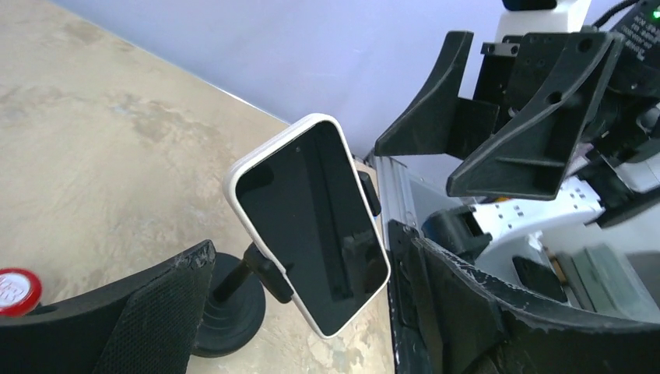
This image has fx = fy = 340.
the fingertips are the origin. camera axes are x right, y down, z forward. where is the red-capped knob, in cm? (-20.7, 3.7, 7.8)
Give the 3D coordinates of the phone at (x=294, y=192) relative to the camera origin, in cm, with the axis convention x right, y down, z forward. (-2.3, 0.1, 18.8)
